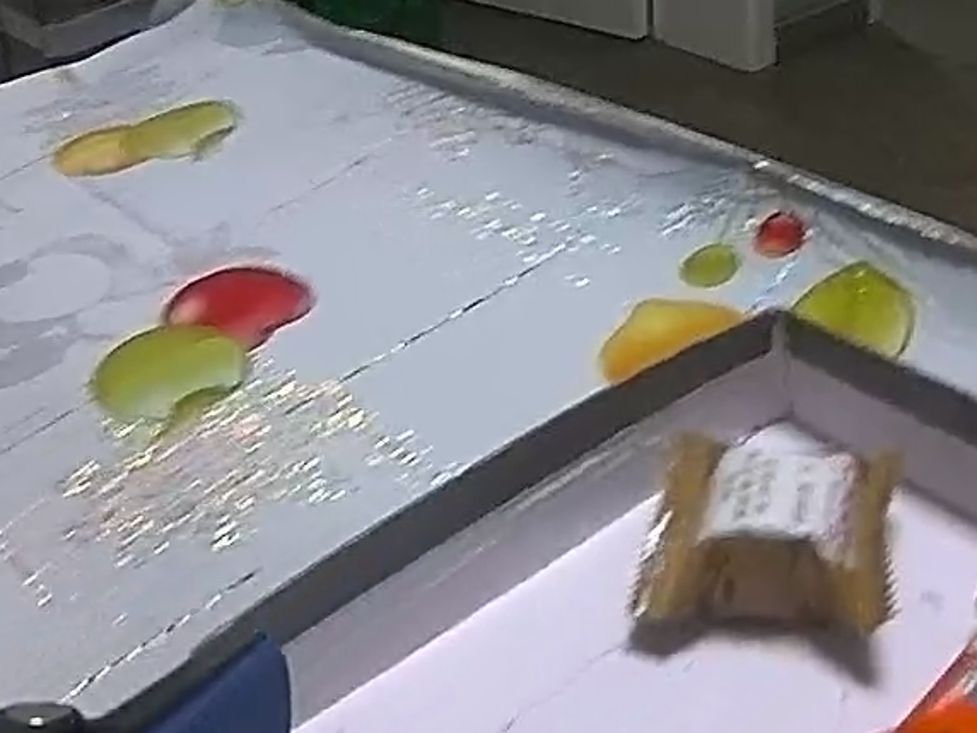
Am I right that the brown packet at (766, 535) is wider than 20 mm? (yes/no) Yes
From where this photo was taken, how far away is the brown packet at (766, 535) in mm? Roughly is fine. 294 mm
